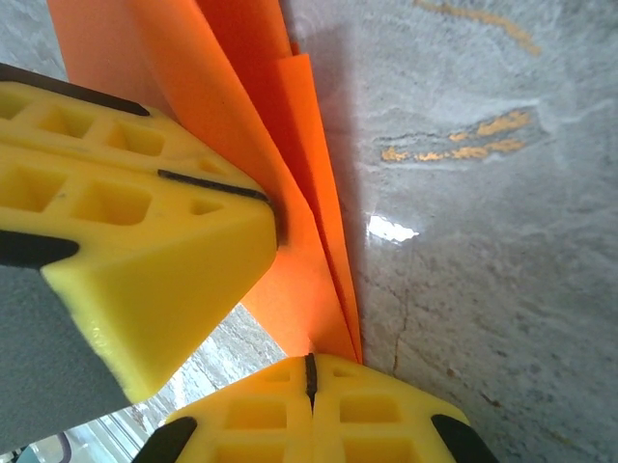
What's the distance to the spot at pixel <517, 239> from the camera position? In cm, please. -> 5.5
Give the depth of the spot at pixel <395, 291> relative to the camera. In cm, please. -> 7.2
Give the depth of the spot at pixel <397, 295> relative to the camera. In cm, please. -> 7.2
